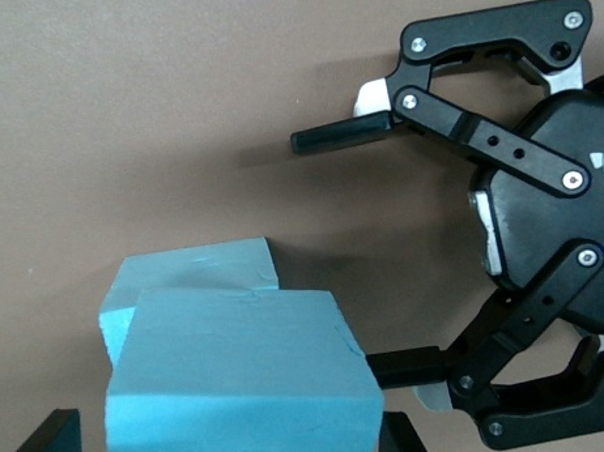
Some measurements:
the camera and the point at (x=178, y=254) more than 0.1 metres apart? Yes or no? yes
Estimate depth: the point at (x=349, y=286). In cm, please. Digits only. 24
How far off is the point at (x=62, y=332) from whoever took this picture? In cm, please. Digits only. 22
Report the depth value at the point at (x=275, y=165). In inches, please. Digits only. 9
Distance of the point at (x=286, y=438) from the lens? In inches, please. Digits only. 4
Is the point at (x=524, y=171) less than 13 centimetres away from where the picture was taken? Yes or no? no
